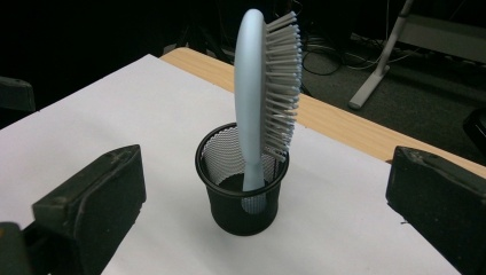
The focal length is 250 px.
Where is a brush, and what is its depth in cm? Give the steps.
Position in the image: (258, 96)
Opposite edges: (235, 100), (297, 100)
Size in the image = 297 - 235 = 62 px
Actual size ~ 3.8 cm
Distance from the camera = focal length * actual size / size in the image = 250 * 3.8 / 62 = 15.3 cm
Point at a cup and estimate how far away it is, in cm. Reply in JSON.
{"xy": [230, 210], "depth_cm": 24.1}
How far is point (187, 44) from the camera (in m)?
1.569
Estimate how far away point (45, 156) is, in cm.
37.0
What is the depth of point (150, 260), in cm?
26.9
